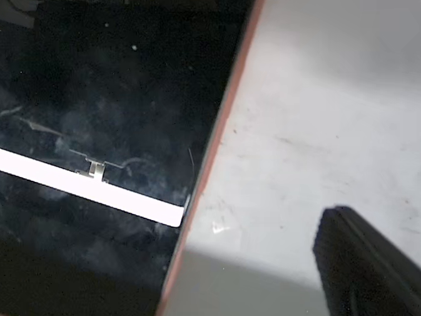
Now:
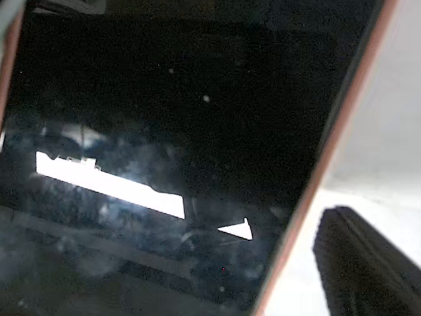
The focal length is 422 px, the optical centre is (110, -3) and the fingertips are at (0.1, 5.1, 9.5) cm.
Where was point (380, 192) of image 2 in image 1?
[287, 132]
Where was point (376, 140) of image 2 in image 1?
[281, 89]
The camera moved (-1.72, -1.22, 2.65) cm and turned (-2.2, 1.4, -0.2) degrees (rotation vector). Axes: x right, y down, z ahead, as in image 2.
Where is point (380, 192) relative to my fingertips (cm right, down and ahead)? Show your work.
Same point in image 1: (287, 132)
Lens distortion: small
With the camera's turn undone = (287, 132) rotated by (2.2, -1.4, 0.2) degrees = (273, 114)
Parallax in x = 273 - 380 = -107 px
Pixels from centre = 273 - 110 = 163 px
Depth = (focal length * move right - pixels from centre * move ahead) / parallax = (422 * (-1.72) - 163 * 2.65) / (-107) = (-725.84 - 431.95) / (-107) = -1157.79 / (-107) = 10.8 cm
Right of the camera: about 6.9 cm
Down from the camera: about 4.7 cm
Offset = (right, down, depth) - fingertips = (6.9, 4.7, 10.8) - (0.1, 5.1, 9.5) = (6.8, -0.4, 1.3) cm
Between the fingers? no
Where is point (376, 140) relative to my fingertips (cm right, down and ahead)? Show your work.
Same point in image 1: (281, 89)
Lens distortion: small
With the camera's turn undone = (281, 89) rotated by (2.2, -1.4, 0.2) degrees = (268, 72)
Parallax in x = 268 - 376 = -108 px
Pixels from centre = 268 - 110 = 158 px
Depth = (focal length * move right - pixels from centre * move ahead) / parallax = (422 * (-1.72) - 158 * 2.65) / (-108) = (-725.84 - 418.7) / (-108) = -1144.54 / (-108) = 10.6 cm
Right of the camera: about 6.7 cm
Down from the camera: about 3.4 cm
Offset = (right, down, depth) - fingertips = (6.7, 3.4, 10.6) - (0.1, 5.1, 9.5) = (6.6, -1.7, 1.1) cm
Between the fingers? no
